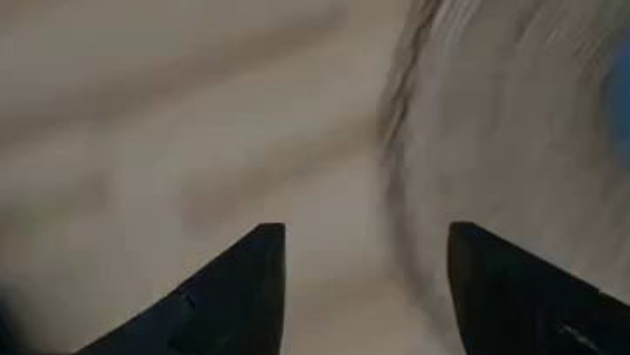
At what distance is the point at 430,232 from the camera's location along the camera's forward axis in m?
0.33

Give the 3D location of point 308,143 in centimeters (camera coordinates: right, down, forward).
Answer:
(-0.3, -1.9, 31.7)

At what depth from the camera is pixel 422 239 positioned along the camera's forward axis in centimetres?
32.5

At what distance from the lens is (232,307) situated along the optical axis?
70mm

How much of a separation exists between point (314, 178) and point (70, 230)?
0.14 meters

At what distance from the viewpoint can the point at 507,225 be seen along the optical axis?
0.33 m

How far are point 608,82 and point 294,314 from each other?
0.23m

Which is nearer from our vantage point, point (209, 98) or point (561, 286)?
point (561, 286)

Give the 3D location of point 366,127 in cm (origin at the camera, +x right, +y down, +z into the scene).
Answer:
(2.9, -2.8, 31.6)

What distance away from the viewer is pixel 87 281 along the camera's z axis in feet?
1.07

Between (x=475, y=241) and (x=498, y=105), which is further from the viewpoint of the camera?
(x=498, y=105)

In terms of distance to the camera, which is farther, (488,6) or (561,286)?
(488,6)

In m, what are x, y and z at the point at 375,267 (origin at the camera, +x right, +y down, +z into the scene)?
(0.036, 0.052, 0.335)

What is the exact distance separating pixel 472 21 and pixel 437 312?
16.9cm

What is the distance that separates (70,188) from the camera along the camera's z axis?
316 mm

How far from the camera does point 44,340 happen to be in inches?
13.16

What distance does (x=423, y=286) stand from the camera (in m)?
0.33

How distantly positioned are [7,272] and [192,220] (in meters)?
0.11

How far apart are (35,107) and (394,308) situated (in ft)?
0.77

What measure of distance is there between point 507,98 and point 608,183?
0.265ft

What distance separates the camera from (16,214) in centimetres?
31.7

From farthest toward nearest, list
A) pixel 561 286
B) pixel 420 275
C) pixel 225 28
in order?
pixel 420 275 > pixel 225 28 > pixel 561 286

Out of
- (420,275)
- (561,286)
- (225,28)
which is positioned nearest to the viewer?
(561,286)
